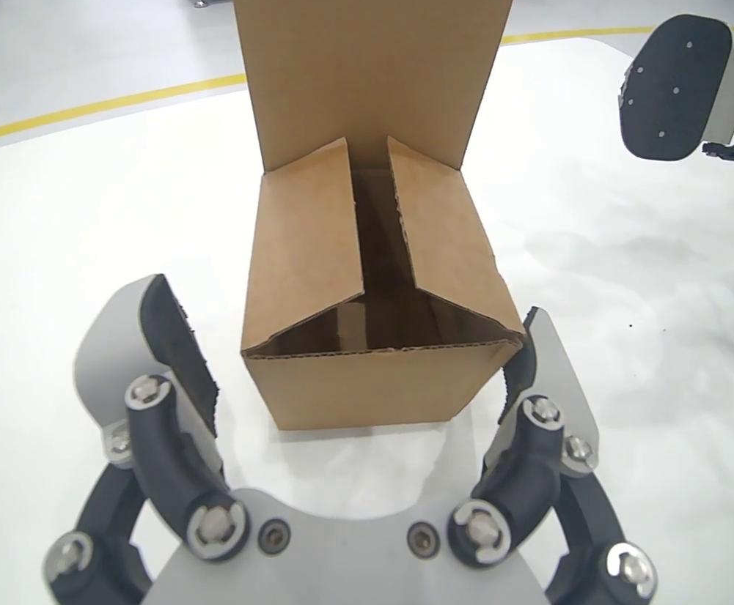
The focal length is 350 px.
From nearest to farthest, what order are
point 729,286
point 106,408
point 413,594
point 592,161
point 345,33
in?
point 413,594 → point 106,408 → point 345,33 → point 729,286 → point 592,161

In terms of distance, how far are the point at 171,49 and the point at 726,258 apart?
2.513 m

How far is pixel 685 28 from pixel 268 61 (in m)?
0.179

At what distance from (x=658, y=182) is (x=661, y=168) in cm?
2.3

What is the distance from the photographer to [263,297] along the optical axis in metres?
0.103

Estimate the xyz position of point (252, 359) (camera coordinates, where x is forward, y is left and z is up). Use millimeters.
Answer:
(97, 32, -16)

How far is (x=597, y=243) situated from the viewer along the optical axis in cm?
24.6

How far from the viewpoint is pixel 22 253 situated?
209mm

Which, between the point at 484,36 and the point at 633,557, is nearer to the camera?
the point at 633,557

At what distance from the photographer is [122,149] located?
27.2 centimetres

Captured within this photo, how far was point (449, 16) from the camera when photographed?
10.0cm

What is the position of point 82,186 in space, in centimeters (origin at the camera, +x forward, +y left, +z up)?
(24.6, 21.8, 8.9)

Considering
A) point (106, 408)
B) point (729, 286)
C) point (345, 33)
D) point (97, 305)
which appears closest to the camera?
point (106, 408)

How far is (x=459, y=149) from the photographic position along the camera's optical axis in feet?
0.458

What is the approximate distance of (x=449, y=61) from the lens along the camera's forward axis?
0.111 meters

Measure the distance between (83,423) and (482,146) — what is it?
33.7cm

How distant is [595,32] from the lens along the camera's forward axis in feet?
7.674

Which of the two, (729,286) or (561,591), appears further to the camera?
(729,286)

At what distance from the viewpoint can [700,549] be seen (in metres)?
0.147

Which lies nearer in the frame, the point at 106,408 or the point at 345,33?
the point at 106,408

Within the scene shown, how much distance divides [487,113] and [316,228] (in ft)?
0.977

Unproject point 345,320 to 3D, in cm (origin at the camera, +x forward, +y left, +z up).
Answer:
(19.1, 1.2, -1.0)

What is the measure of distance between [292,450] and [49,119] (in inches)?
83.29
